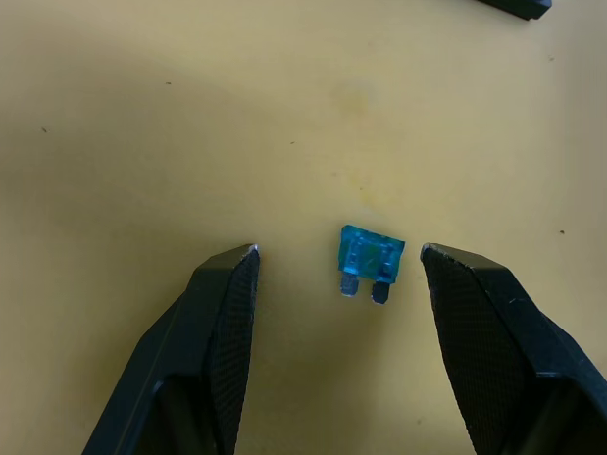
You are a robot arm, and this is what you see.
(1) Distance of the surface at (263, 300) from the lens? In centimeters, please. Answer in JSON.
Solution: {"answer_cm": 9.8}
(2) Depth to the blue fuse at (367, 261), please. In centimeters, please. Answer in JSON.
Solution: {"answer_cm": 10.4}
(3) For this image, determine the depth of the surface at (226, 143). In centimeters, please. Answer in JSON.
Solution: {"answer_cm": 11.0}
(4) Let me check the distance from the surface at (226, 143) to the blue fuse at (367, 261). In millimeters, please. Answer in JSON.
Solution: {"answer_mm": 52}
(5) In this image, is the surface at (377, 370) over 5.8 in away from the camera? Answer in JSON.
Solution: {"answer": false}
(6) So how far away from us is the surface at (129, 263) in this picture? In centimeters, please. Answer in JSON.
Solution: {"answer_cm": 9.4}
